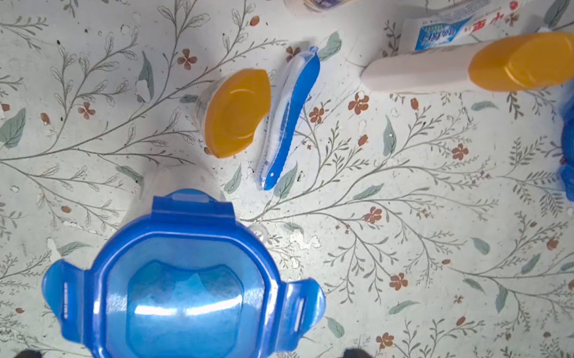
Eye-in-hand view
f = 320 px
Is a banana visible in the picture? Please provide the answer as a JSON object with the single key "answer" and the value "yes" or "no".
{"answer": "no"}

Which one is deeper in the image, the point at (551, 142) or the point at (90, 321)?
The point at (551, 142).

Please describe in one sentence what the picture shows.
The picture shows a container with a blue tabbed lid, a slender blue and white item, two items with orange-yellow caps and a partly visible printed package on a white surface patterned with branches, leaves and small flowers.

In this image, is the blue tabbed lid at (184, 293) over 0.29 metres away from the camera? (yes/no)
No.

